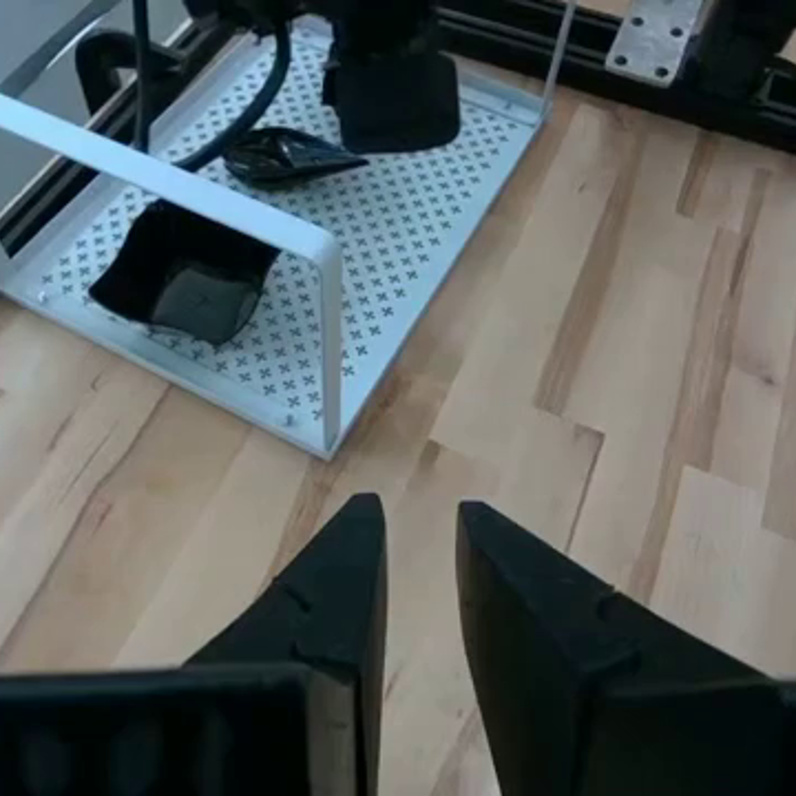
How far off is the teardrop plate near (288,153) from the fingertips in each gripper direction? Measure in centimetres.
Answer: 6.1 to the left, 5.0 up, 39.9 forward
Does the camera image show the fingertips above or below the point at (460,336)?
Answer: below
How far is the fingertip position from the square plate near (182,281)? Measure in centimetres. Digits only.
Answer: 34.6
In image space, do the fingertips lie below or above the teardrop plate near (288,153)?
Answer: below
